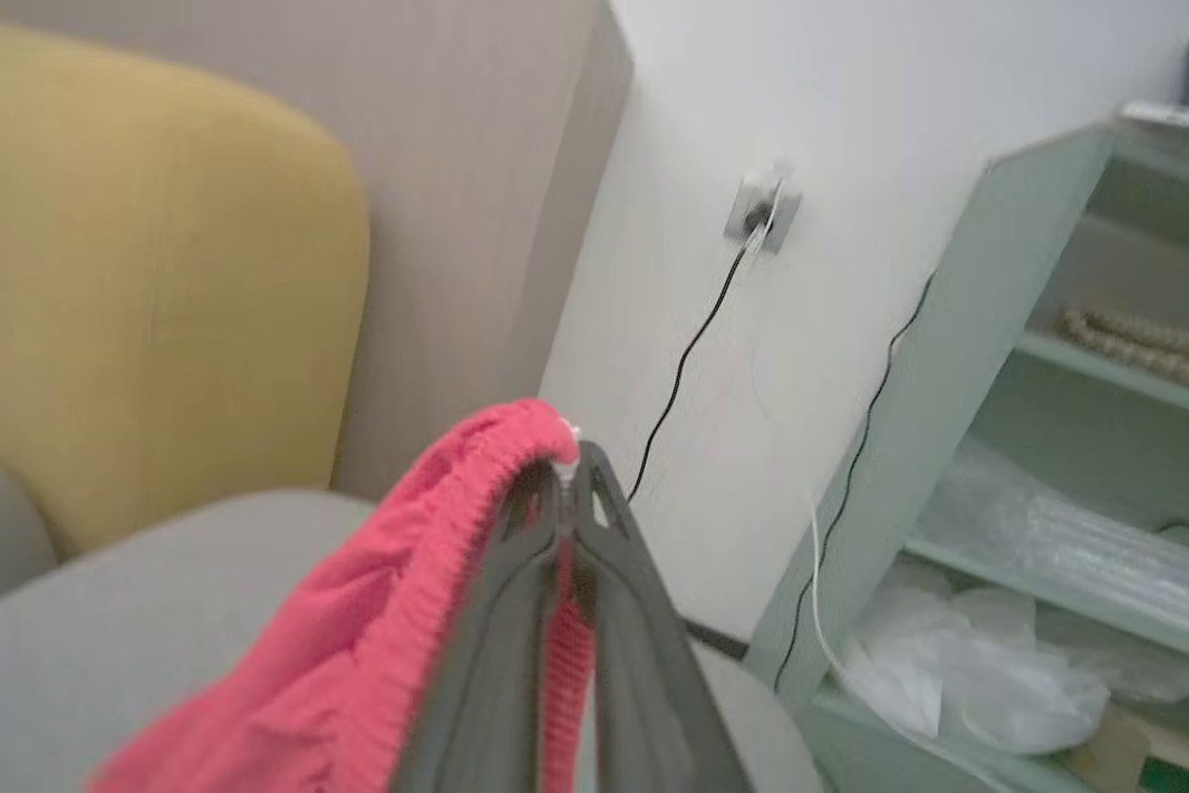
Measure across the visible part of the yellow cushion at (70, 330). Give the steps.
Real size: about 39.1 cm
Endpoints: (38, 503), (122, 54)
Size in the image = sqrt((122 - 38)^2 + (503 - 54)^2) = 457 px
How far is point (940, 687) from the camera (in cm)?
70.5
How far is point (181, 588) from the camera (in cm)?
31.8
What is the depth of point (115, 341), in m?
0.438
